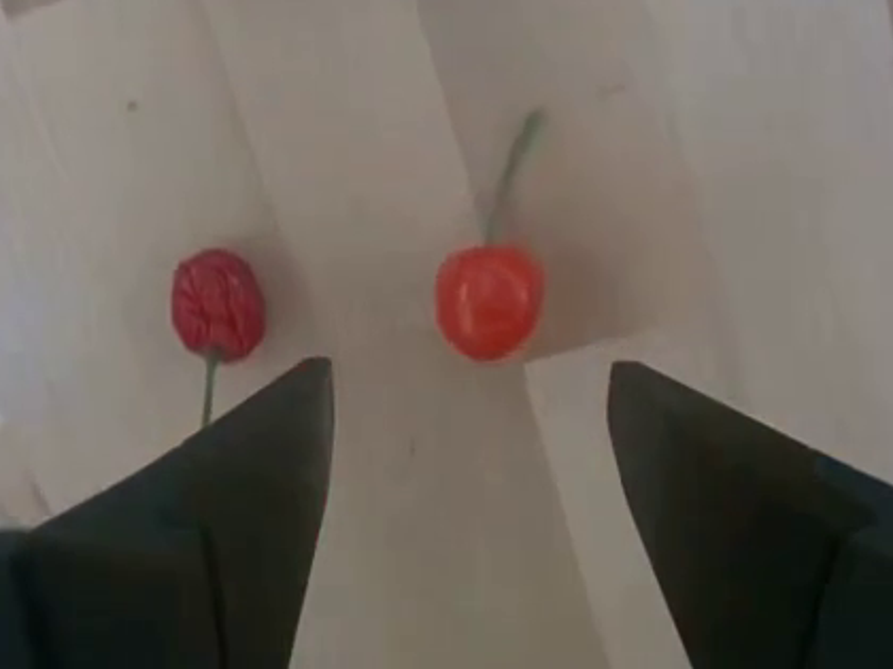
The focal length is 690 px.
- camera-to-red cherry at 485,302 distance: 5.6 inches
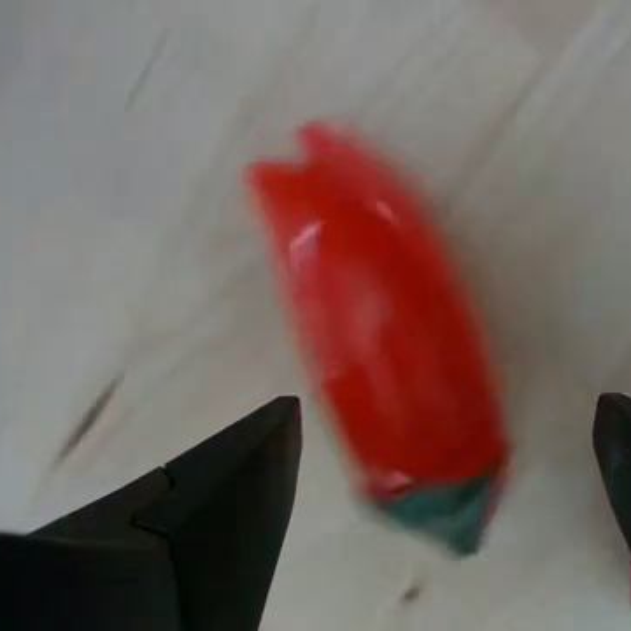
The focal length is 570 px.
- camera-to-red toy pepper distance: 3.6 inches
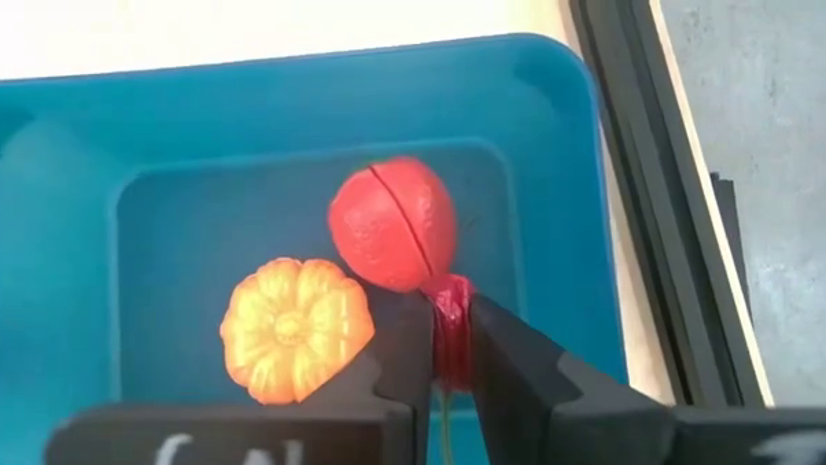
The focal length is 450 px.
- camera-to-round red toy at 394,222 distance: 5.8 inches
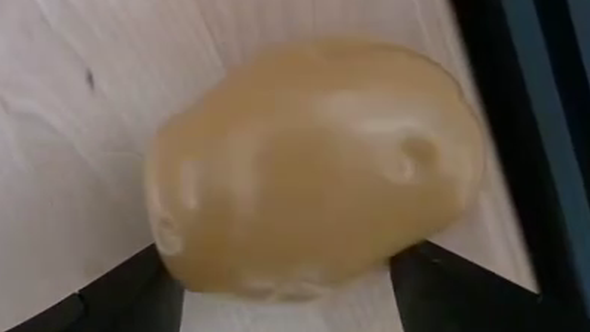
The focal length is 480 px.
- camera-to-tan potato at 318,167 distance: 3.2 inches
